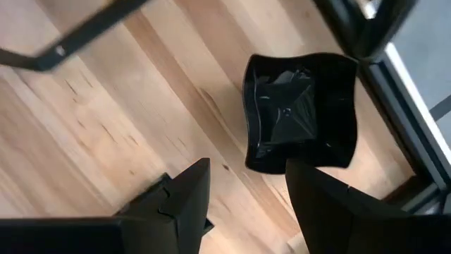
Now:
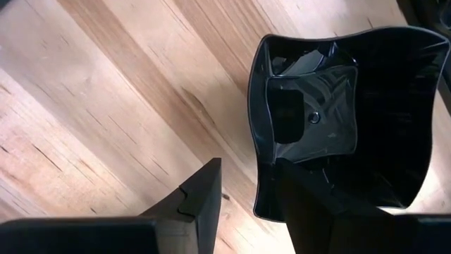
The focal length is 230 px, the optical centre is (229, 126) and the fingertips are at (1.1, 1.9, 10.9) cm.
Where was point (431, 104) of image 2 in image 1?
[352, 103]
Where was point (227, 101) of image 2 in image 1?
[229, 98]
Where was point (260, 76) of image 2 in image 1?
[250, 84]
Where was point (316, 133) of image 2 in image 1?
[289, 124]
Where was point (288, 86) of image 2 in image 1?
[270, 90]
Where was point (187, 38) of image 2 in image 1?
[205, 57]
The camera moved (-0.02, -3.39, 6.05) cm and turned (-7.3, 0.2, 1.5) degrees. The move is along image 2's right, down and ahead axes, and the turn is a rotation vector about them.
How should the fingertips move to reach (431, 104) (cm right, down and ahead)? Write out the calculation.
Match in image 1: (352, 103)
Lens distortion: small
Without the rotation = (352, 103) rotated by (7.3, -0.2, -1.5) degrees = (353, 70)
Disparity in x = 353 - 431 = -78 px
Pixels from centre = 353 - 229 = 124 px
Depth = (focal length · move right - pixels from centre · move ahead) / disparity = (230 · (-0.02) - 124 · 6.05) / (-78) = (-4.6 - 750.2) / (-78) = -754.8 / (-78) = 9.7 cm
Right of the camera ≈ 8.7 cm
Down from the camera ≈ -1.0 cm
Offset = (right, down, depth) - fingertips = (8.7, -1.0, 9.7) - (1.1, 1.9, 10.9) = (7.6, -2.9, -1.2) cm
Would the fingertips close on that exact spot? no
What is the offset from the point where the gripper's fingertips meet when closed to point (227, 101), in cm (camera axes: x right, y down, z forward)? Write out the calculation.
Match in image 1: (229, 98)
Lens distortion: small
Without the rotation = (229, 98) rotated by (7.3, -0.2, -1.5) degrees = (227, 68)
Disparity in y = 68 - 101 = -33 px
Pixels from centre = 68 - 126 = -58 px
Depth = (focal length · move down - pixels from centre · move ahead) / disparity = (230 · (-3.39) - (-58) · 6.05) / (-33) = (-779.7 - (-350.9)) / (-33) = -428.8 / (-33) = 13.0 cm
Right of the camera = (x - centre x) · depth / focal length = (227 - 229) · 13.0 / 230 = -0.1 cm
Down from the camera = (y - centre y) · depth / focal length = (101 - 126) · 13.0 / 230 = -1.4 cm
Offset = (right, down, depth) - fingertips = (-0.1, -1.4, 13.0) - (1.1, 1.9, 10.9) = (-1.2, -3.3, 2.1) cm
Would the fingertips close on that exact spot? no
